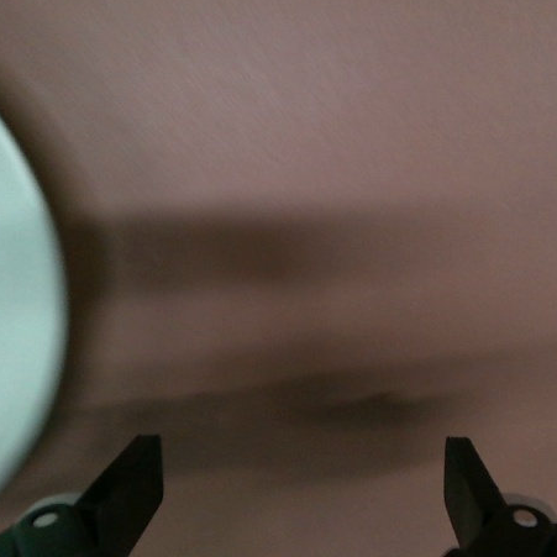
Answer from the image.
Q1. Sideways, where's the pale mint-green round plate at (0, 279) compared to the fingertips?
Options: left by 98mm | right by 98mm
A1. left by 98mm

